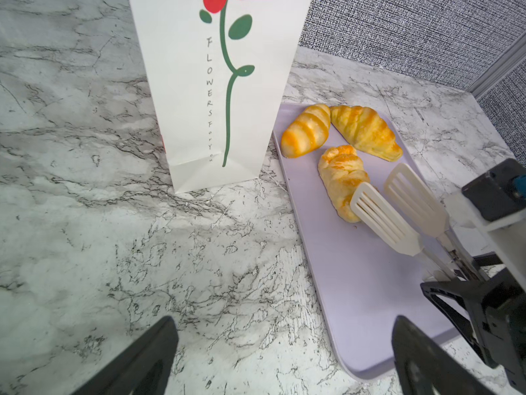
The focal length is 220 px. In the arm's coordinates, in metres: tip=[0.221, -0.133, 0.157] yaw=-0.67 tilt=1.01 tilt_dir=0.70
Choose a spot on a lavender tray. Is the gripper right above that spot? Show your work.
Lavender tray: at (368, 278)
Spot straight below the gripper: (234, 333)
Offset right in the picture ≈ 0.167 m
Offset up in the picture ≈ 0.058 m
Picture right, in the arm's axes = (cos(yaw), sin(yaw)) = (cos(-0.67), sin(-0.67)) = (0.784, -0.621)
Picture up, in the arm's axes = (-sin(yaw), cos(yaw)) = (0.621, 0.784)
Move = offset right * picture right + offset up * picture up = 0.167 * (0.784, -0.621) + 0.058 * (0.621, 0.784) = (0.167, -0.058) m
Target = tip + move = (0.221, -0.133) + (0.167, -0.058) = (0.388, -0.191) m
Length of the move = sqrt(0.167^2 + (-0.058)^2) = 0.177 m
Lined up (within 0.02 m)? 0.177 >= 0.02, so no
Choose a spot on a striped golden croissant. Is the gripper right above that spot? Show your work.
Striped golden croissant: at (304, 136)
Spot straight below the gripper: (234, 333)
Offset right in the picture ≈ 0.075 m
Offset up in the picture ≈ 0.240 m
Picture right, in the arm's axes = (cos(yaw), sin(yaw)) = (cos(-0.67), sin(-0.67)) = (0.784, -0.621)
Picture up, in the arm's axes = (-sin(yaw), cos(yaw)) = (0.621, 0.784)
Move = offset right * picture right + offset up * picture up = 0.075 * (0.784, -0.621) + 0.240 * (0.621, 0.784) = (0.208, 0.142) m
Target = tip + move = (0.221, -0.133) + (0.208, 0.142) = (0.429, 0.009) m
Length of the move = sqrt(0.208^2 + 0.142^2) = 0.252 m
Lined up (within 0.02 m)? 0.252 >= 0.02, so no
